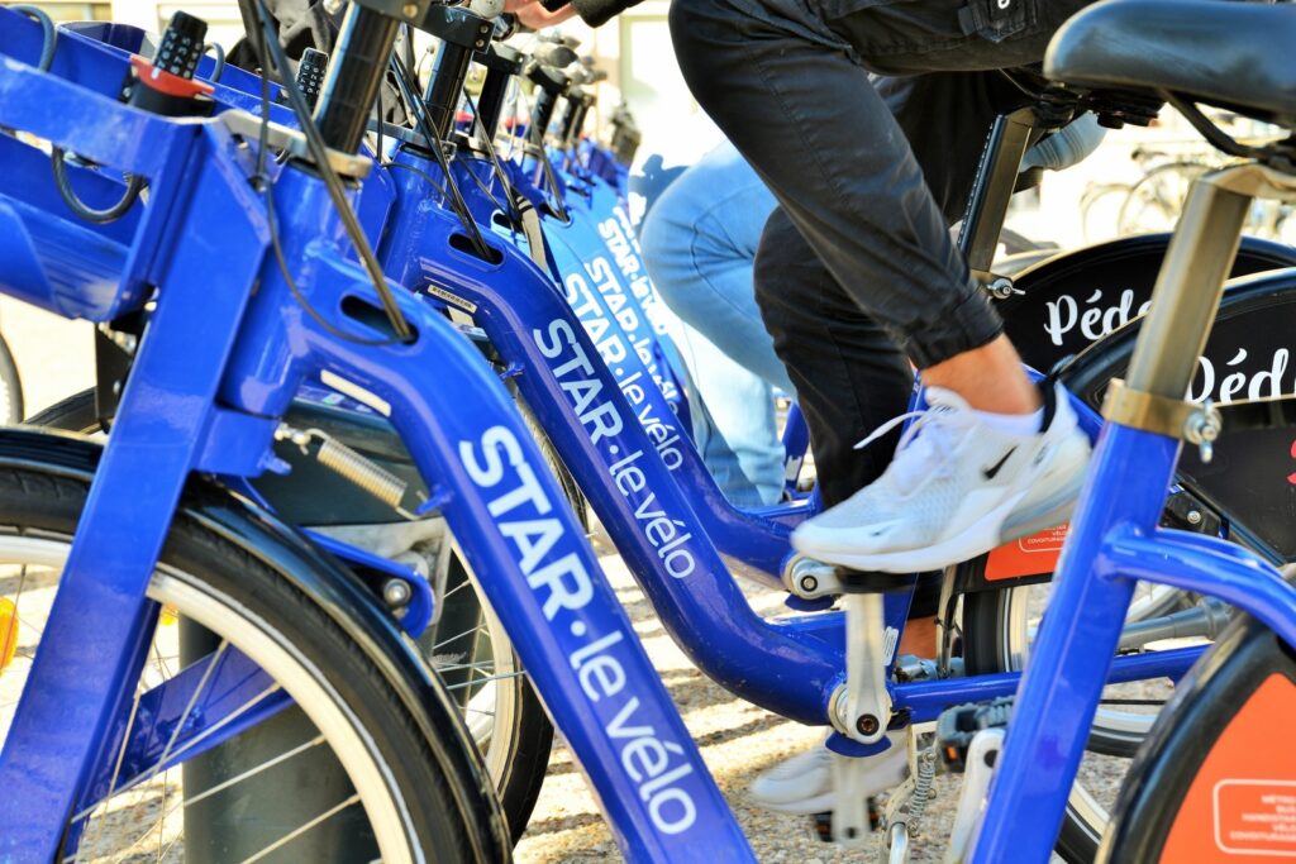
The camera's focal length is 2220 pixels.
Give me a length estimate for the spring coil at (360,469). Measure in feet. 0.3
So how long's the white sneaker at (953,491) in feet? 0.9
Find the depth of the bicycle frame at (647,481). Measure in feet. 7.5
How far apart, point to point, are the white sneaker at (953,491) and the bicycle frame at (647,481) in feet? 1.4
What's the depth to the white sneaker at (953,491) in feet? 6.4
